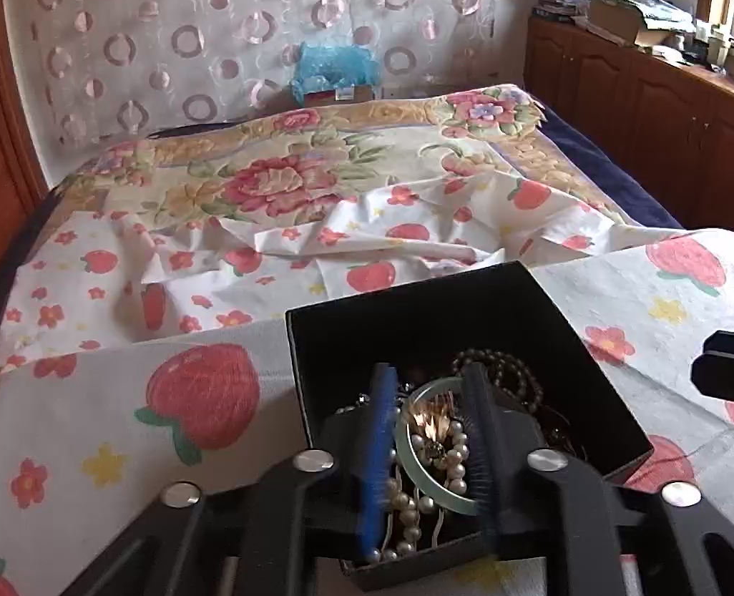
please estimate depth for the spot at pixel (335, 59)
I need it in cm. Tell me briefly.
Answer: The range from the camera to the spot at pixel (335, 59) is 172.3 cm.
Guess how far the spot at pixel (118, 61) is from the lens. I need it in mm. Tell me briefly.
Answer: Looking through the camera, the spot at pixel (118, 61) is about 1491 mm away.
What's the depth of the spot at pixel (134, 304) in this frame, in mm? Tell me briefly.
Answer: The z-distance from the camera to the spot at pixel (134, 304) is 671 mm.
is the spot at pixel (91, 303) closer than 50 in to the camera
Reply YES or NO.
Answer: YES.
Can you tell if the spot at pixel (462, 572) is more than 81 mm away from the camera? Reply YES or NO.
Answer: YES.
